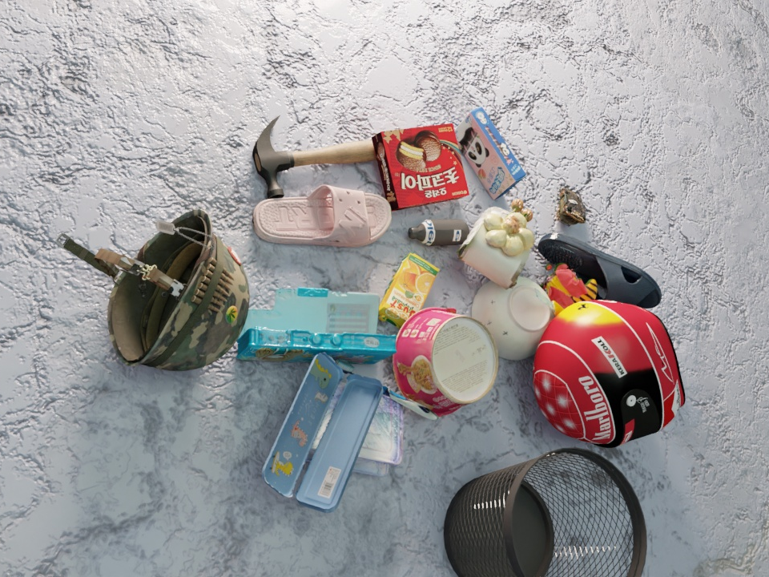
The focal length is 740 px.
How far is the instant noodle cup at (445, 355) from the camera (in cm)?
117.4
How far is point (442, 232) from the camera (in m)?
1.262
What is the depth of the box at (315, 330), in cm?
111.6
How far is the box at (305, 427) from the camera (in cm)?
101.9
